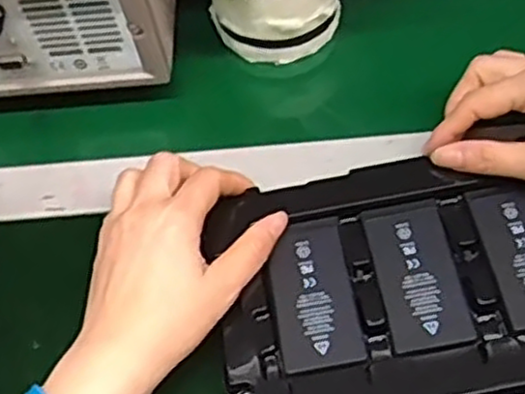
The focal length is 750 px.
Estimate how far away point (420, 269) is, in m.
0.398
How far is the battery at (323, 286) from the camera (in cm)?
39.9
